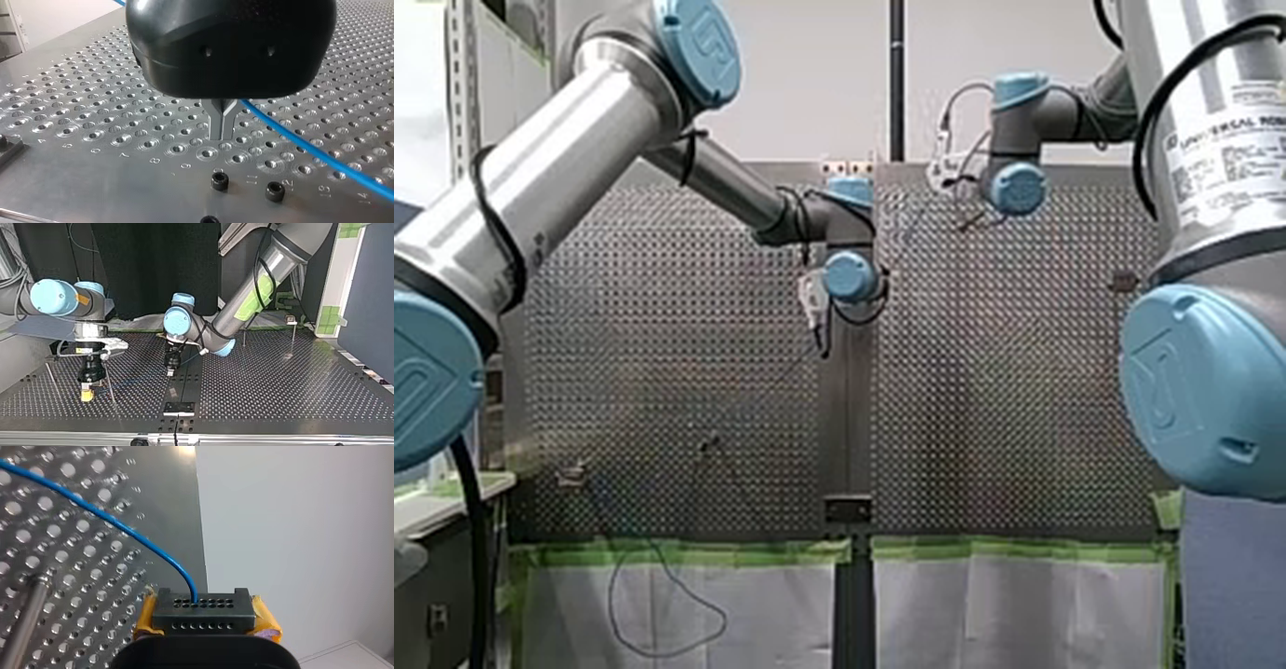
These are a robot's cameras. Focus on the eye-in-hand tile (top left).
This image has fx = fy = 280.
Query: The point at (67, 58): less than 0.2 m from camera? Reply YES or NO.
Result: NO
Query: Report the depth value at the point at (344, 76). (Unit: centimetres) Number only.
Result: 28.9
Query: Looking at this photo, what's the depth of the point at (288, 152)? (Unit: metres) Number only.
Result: 0.185
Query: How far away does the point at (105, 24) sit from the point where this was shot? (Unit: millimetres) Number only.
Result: 429
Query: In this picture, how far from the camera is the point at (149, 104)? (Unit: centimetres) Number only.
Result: 23.4
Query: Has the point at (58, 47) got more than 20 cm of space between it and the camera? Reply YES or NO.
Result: YES
